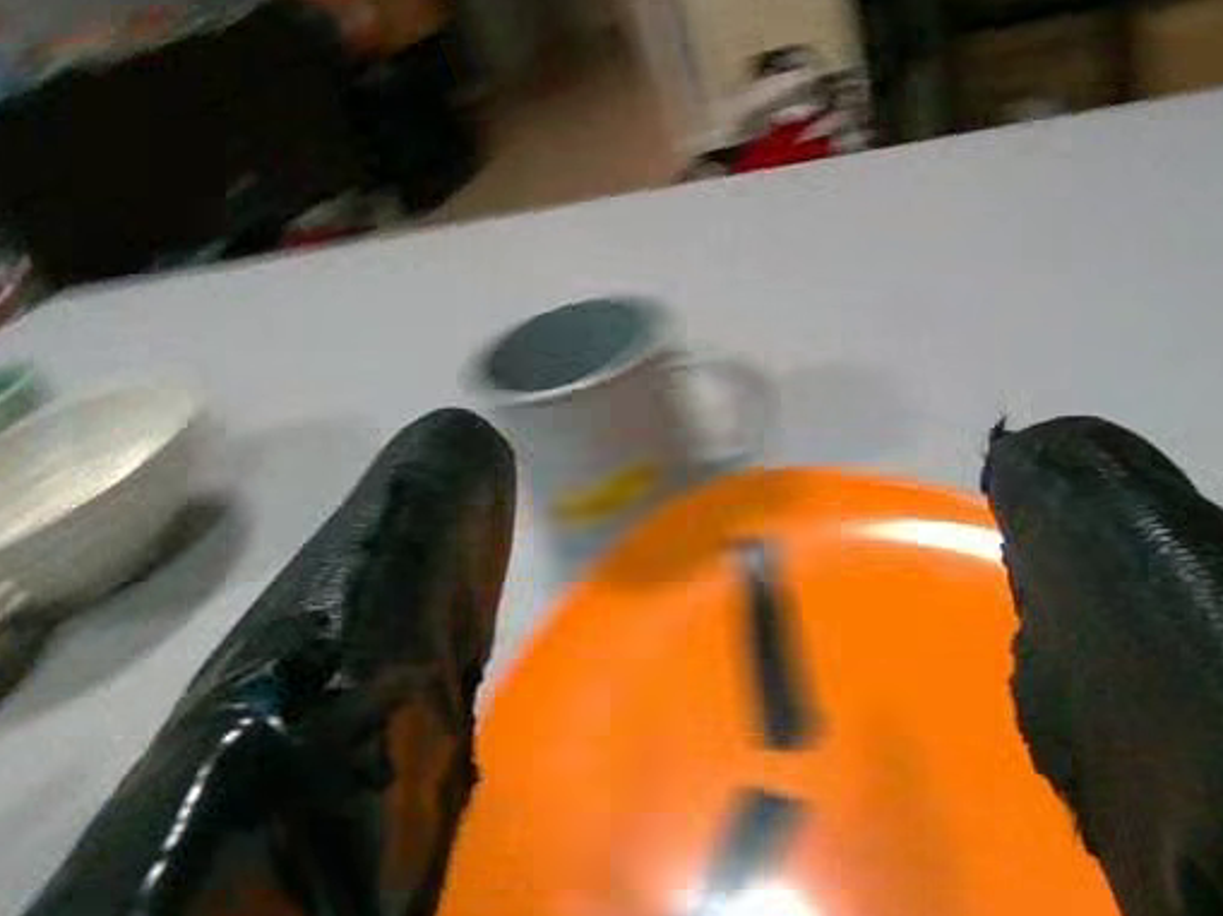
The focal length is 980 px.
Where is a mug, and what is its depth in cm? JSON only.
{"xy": [599, 402], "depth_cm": 36.9}
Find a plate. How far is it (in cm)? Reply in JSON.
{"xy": [753, 756], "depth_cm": 29.5}
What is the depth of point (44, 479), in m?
0.531
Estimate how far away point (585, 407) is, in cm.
36.6
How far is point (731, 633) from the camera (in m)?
0.340
